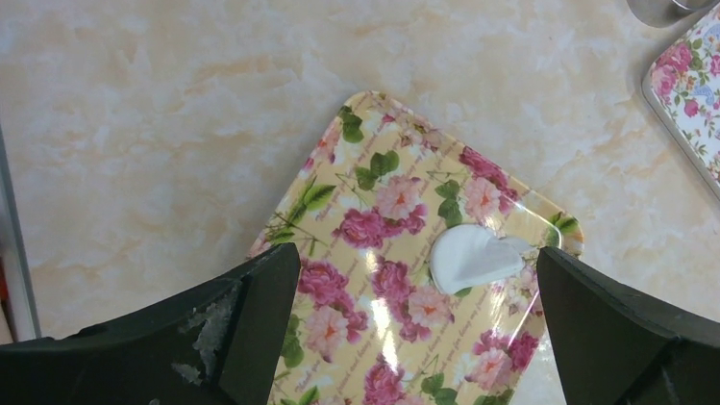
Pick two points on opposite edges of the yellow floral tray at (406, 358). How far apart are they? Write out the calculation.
Actual span ≈ 21.3 cm
Edge pixels: (265, 227), (513, 385)
Span in pixels = √((513 - 265)² + (385 - 227)²) = 294 px
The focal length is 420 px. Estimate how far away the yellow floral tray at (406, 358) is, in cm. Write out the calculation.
Depth = focal length × actual span / span in pixels = 420 × 21.3 / 294 = 30.4 cm
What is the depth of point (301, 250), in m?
0.292
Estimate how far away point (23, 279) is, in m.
0.275
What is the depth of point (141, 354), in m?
0.066
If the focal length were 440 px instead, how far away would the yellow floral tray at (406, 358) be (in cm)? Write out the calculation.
Depth = focal length × actual span / span in pixels = 440 × 21.3 / 294 = 31.9 cm
